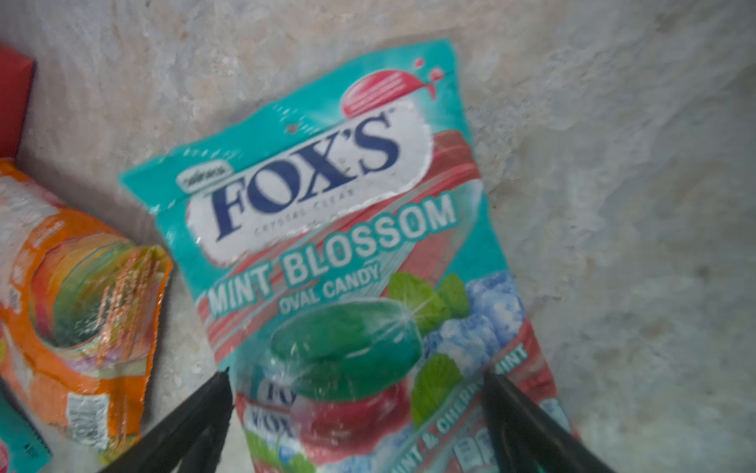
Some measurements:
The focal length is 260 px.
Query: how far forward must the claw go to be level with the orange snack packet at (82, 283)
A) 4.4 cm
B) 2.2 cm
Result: A)
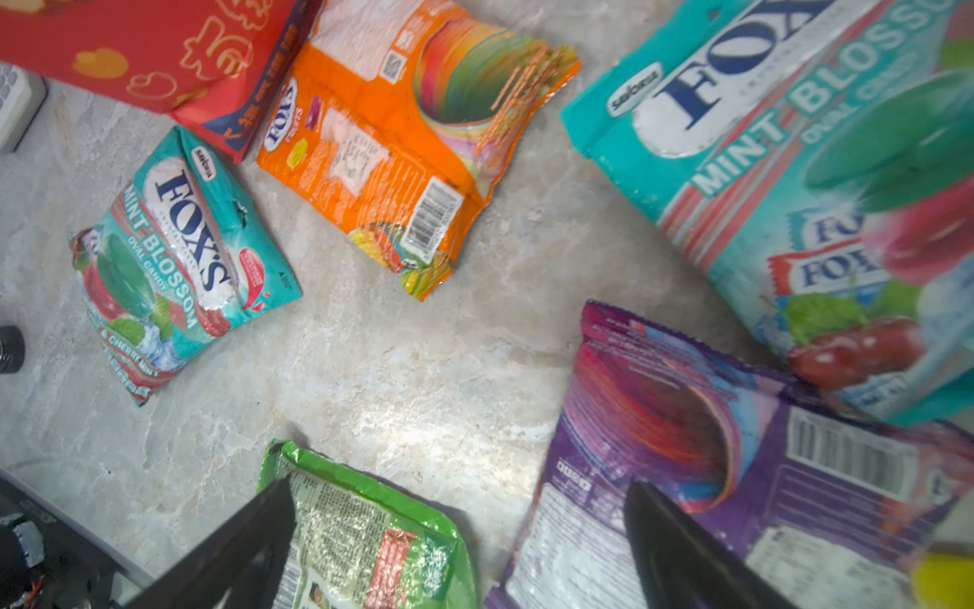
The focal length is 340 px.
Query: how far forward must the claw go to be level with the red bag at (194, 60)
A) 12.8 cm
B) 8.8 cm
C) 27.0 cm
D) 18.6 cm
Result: A)
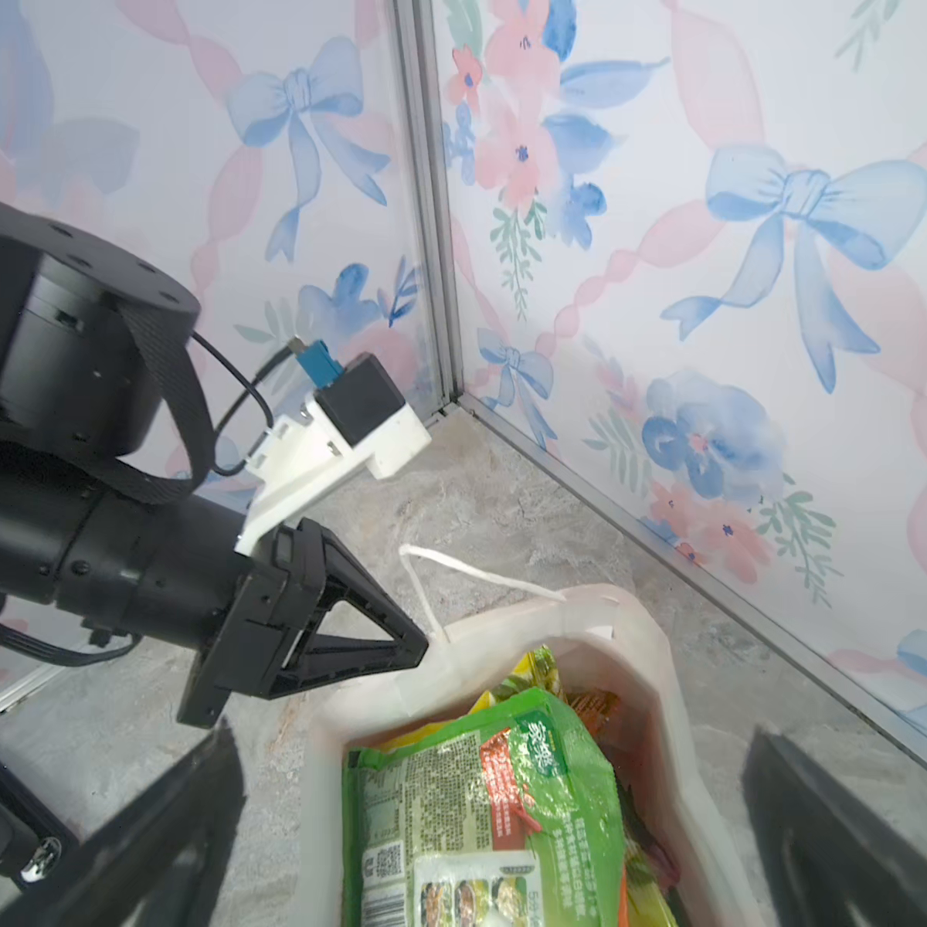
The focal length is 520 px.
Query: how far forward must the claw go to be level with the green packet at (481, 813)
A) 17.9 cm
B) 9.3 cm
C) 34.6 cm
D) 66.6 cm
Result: B)
